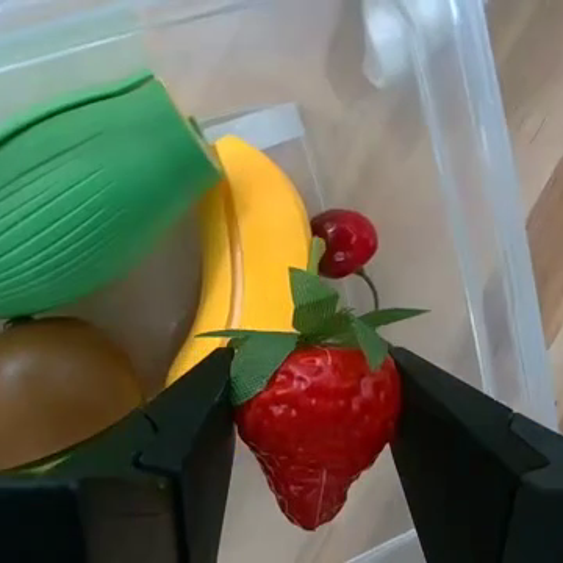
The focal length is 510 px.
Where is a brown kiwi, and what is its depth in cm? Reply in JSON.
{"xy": [43, 391], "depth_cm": 13.1}
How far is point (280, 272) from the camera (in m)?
0.15
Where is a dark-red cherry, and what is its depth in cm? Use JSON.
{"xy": [344, 240], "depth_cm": 16.9}
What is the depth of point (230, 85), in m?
0.17
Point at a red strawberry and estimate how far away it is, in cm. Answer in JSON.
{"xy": [316, 430], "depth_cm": 8.5}
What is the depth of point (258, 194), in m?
0.15
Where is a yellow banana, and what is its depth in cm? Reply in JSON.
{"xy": [254, 235], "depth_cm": 14.7}
